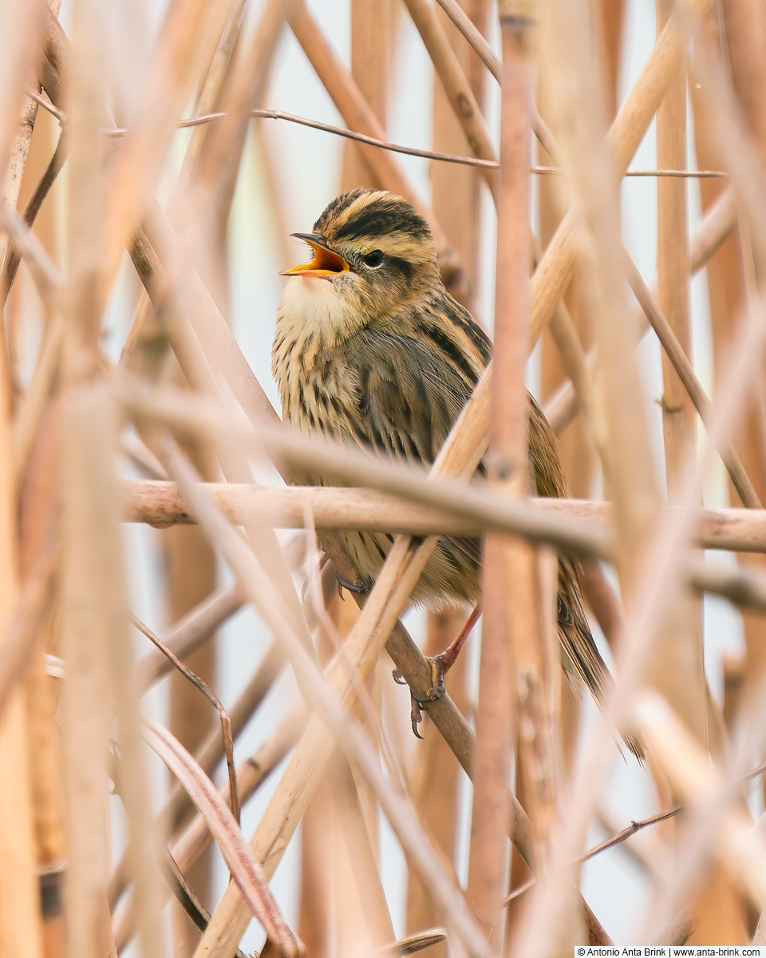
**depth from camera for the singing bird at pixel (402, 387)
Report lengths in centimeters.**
28.0 centimeters

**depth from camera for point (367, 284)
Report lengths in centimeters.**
28.8 centimeters

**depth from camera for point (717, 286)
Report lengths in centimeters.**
28.9 centimeters

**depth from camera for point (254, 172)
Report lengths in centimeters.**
29.6 centimeters

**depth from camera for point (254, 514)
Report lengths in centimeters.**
20.3 centimeters

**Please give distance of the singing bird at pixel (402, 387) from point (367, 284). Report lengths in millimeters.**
23 millimeters

